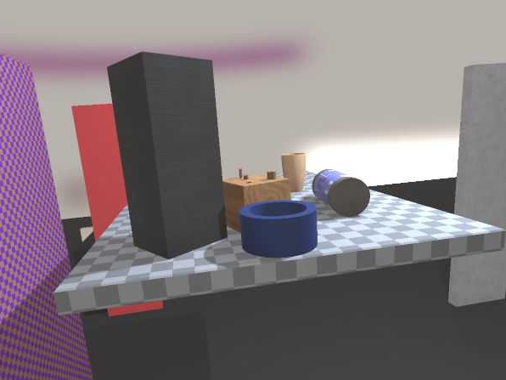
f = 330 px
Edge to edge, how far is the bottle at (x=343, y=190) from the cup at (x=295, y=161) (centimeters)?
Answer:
5.6cm
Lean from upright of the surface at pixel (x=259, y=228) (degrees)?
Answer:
0°
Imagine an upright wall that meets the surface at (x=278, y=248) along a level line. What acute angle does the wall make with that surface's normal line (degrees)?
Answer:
90°
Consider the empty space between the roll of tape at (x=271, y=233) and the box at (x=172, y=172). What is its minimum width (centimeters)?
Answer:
3.2cm
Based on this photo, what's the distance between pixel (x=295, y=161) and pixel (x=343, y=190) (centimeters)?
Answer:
23.3cm
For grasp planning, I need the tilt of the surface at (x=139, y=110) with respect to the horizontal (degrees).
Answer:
90°
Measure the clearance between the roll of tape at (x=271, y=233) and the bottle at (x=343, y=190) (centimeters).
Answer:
8.9cm
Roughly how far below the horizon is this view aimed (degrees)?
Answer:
10°
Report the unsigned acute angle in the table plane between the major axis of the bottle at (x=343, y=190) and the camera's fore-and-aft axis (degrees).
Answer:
3°
